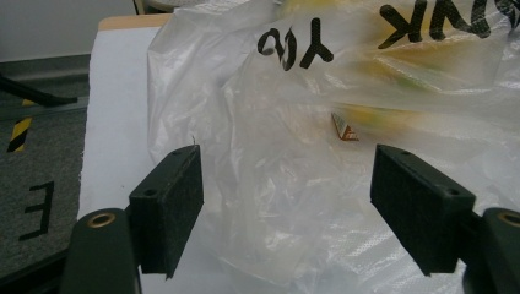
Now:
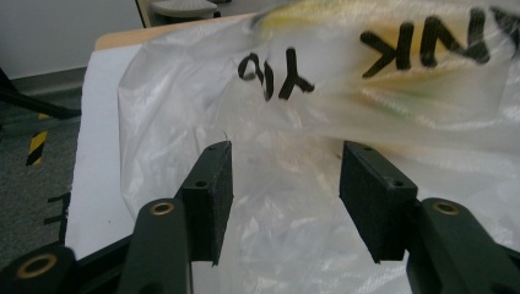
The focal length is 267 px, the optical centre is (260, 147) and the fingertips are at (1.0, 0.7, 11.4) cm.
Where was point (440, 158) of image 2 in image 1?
[441, 127]
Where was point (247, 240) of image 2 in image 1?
[265, 198]
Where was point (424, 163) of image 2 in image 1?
[426, 132]
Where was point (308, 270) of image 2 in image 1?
[319, 227]
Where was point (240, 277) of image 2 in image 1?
[259, 230]
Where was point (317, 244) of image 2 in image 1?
[327, 205]
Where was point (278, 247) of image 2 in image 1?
[294, 204]
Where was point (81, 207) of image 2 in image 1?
[93, 173]
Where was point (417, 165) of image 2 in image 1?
[419, 134]
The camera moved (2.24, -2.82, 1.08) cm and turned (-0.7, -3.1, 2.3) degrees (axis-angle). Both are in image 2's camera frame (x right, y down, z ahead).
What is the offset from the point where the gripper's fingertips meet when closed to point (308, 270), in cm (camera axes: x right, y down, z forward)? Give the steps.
Same point in image 1: (319, 227)
Lens distortion: small
Corrected for the turn = (319, 227) rotated by (0.7, 3.1, -2.3) degrees = (337, 222)
Parallax in y = 222 - 270 = -48 px
Pixels from centre = 222 - 147 = 75 px
Depth = (focal length * move down - pixels from centre * move ahead) / parallax = (267 * (-2.82) - 75 * 1.08) / (-48) = (-752.94 - 81) / (-48) = -833.94 / (-48) = 17.4 cm
Right of the camera = (x - centre x) * depth / focal length = (308 - 260) * 17.4 / 267 = 3.1 cm
Down from the camera = (y - centre y) * depth / focal length = (270 - 147) * 17.4 / 267 = 8.0 cm
From the fingertips = (right, down, depth) - fingertips = (3.1, 8.0, 17.4) - (1.0, 0.7, 11.4) = (2.1, 7.3, 6.0) cm
If I closed now, would that point be between the fingertips? no
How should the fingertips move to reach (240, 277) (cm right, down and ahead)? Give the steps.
Same point in image 1: (259, 230)
Lens distortion: small
Corrected for the turn = (259, 230) rotated by (0.7, 3.1, -2.3) degrees = (277, 226)
Parallax in y = 226 - 277 = -51 px
Pixels from centre = 226 - 147 = 79 px
Depth = (focal length * move down - pixels from centre * move ahead) / parallax = (267 * (-2.82) - 79 * 1.08) / (-51) = (-752.94 - 85.32) / (-51) = -838.26 / (-51) = 16.4 cm
Right of the camera = (x - centre x) * depth / focal length = (240 - 260) * 16.4 / 267 = -1.2 cm
Down from the camera = (y - centre y) * depth / focal length = (277 - 147) * 16.4 / 267 = 8.0 cm
From the fingertips = (right, down, depth) - fingertips = (-1.2, 8.0, 16.4) - (1.0, 0.7, 11.4) = (-2.2, 7.3, 5.0) cm
If I closed now, would that point be between the fingertips? no
